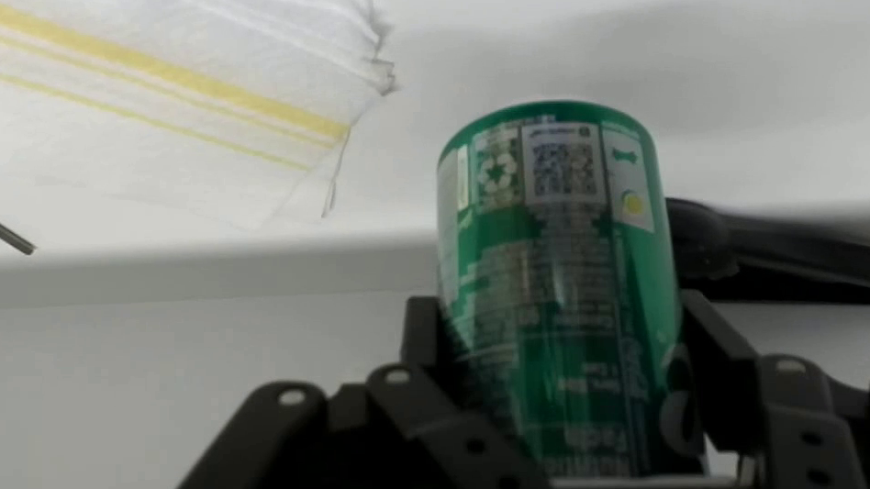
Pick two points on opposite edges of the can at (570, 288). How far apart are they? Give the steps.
True span ~ 5.2 cm
Endpoints: (439, 290), (677, 287)
Span in the image = sqrt((677 - 439)**2 + (290 - 287)**2) = 238 px
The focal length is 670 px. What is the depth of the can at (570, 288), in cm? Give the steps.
Depth = focal length * true span / span in the image = 670 * 5.2 / 238 = 14.6 cm
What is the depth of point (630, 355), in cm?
13.2
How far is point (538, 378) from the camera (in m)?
0.131
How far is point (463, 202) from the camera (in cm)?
15.5
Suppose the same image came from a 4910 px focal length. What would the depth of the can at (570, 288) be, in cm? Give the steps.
Depth = focal length * true span / span in the image = 4910 * 5.2 / 238 = 107.3 cm
